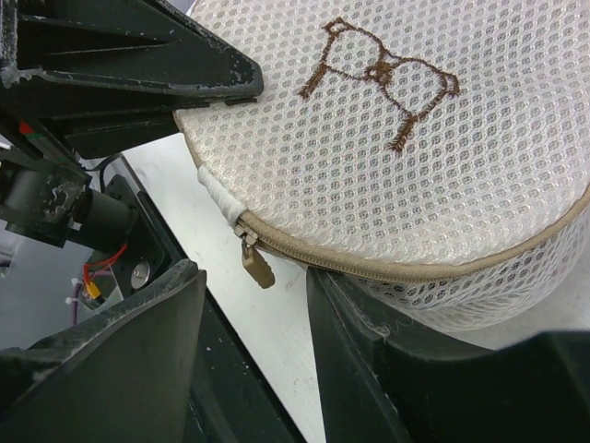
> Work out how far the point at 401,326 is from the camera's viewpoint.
8.7 cm
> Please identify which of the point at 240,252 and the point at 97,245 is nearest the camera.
the point at 240,252
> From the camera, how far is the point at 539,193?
13.7 cm
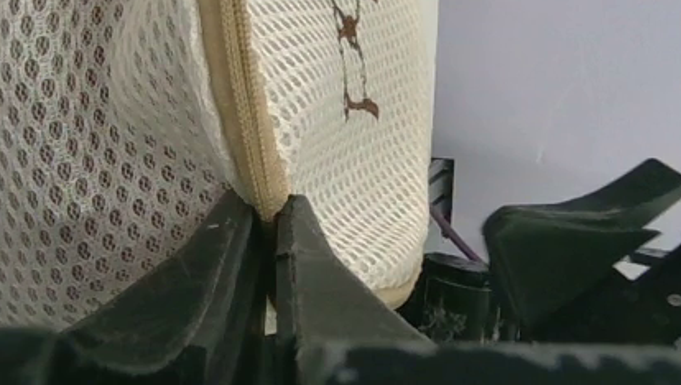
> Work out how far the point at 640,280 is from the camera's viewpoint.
31.7 cm
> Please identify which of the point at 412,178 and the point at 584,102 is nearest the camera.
the point at 412,178
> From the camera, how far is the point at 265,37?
14.2 cm
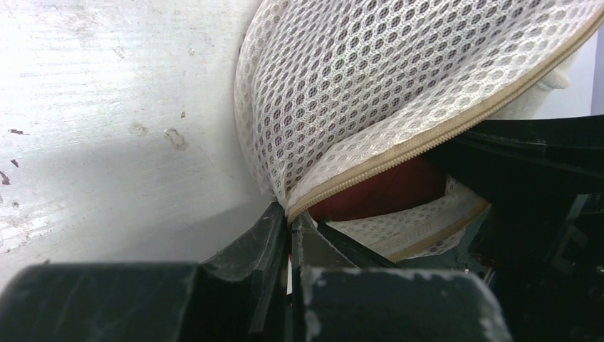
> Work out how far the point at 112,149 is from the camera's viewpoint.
13.0 cm
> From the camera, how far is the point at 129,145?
13.4 cm
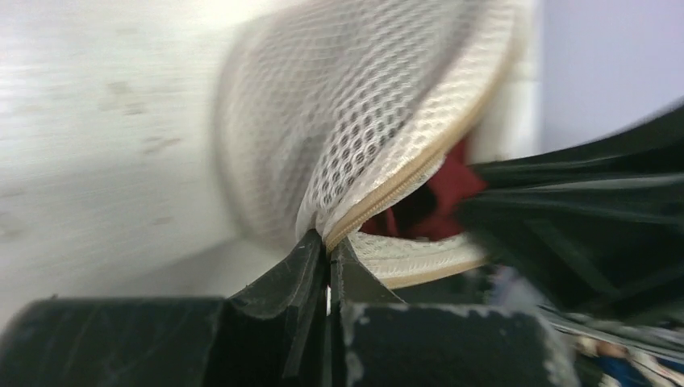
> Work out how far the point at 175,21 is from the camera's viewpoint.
14.7 cm
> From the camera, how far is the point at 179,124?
15.2 cm
